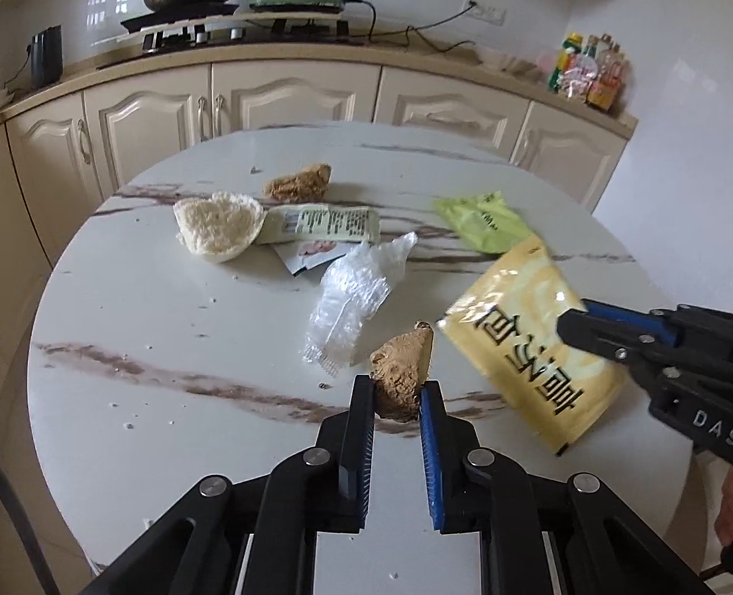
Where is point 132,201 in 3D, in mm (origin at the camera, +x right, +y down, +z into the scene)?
(-219, -89, 263)

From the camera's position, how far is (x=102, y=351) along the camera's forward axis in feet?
0.514

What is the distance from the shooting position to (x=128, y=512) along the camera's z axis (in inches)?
4.09

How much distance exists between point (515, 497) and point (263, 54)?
2.760 feet

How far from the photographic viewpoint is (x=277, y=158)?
0.340 meters

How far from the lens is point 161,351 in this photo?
165mm

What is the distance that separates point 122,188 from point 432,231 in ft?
1.010

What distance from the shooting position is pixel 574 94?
79.0 centimetres

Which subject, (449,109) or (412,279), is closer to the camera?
(412,279)

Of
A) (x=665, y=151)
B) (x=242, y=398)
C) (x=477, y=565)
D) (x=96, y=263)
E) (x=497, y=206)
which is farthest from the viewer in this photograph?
(x=665, y=151)

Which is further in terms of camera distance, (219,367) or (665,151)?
(665,151)

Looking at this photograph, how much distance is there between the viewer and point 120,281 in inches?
7.68

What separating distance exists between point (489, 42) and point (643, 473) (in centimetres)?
143.5

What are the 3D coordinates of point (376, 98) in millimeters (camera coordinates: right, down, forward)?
(15, -464, 724)

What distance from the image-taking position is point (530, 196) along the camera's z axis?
363 millimetres

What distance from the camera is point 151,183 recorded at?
0.943 ft

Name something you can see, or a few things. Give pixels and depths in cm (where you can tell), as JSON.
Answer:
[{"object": "cream kitchen counter", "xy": [281, 53], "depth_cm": 61.7}, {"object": "flat green-and-white printed sachet", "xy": [317, 225], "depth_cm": 23.4}, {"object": "torn white wrapper scrap", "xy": [310, 254], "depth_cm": 22.7}, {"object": "crumpled clear plastic wrapper", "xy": [351, 295]}]

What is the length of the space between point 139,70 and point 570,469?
3.271ft
